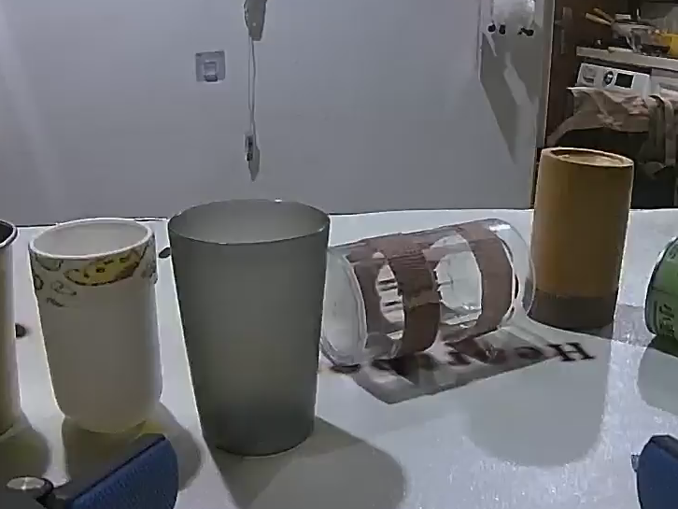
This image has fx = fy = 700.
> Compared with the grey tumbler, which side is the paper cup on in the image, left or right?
Left.
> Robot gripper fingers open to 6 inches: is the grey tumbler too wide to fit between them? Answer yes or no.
No.
